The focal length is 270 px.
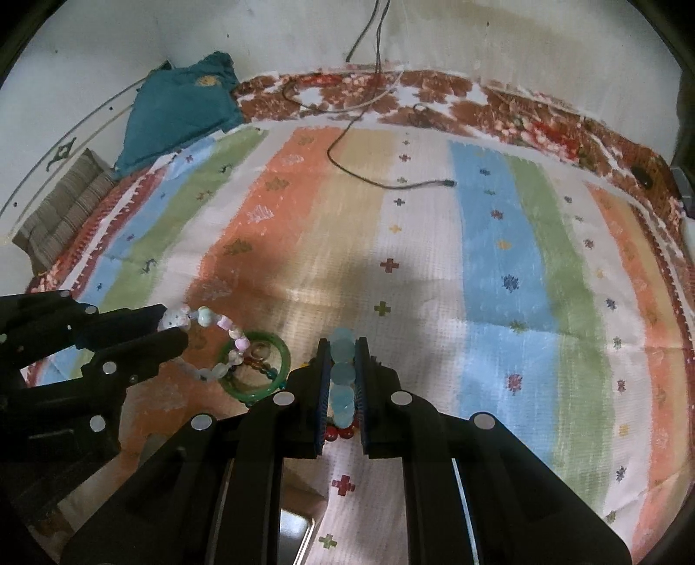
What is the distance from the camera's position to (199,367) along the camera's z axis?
0.778 feet

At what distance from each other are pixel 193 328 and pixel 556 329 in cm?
40.8

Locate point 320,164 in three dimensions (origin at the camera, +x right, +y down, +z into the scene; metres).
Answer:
(-0.044, -0.200, 0.414)

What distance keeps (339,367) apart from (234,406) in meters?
0.163

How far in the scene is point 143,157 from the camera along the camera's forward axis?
51.4cm

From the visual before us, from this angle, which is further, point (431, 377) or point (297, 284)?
point (297, 284)

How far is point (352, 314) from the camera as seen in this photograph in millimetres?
264

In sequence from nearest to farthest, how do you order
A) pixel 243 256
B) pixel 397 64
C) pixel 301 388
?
pixel 301 388 < pixel 243 256 < pixel 397 64

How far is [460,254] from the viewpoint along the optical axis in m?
0.295

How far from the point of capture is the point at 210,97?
560 millimetres

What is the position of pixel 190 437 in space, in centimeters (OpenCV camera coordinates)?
(-4.4, 4.3, 5.6)

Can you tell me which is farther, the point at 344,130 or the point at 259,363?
the point at 344,130

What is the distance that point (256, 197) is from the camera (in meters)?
0.380

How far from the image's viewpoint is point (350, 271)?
0.293 meters

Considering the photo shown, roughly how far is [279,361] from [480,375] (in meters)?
0.191

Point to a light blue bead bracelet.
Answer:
(341, 373)

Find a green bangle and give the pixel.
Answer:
[284, 354]

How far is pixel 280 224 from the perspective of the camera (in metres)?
0.343

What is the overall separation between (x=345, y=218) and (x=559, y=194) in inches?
16.25
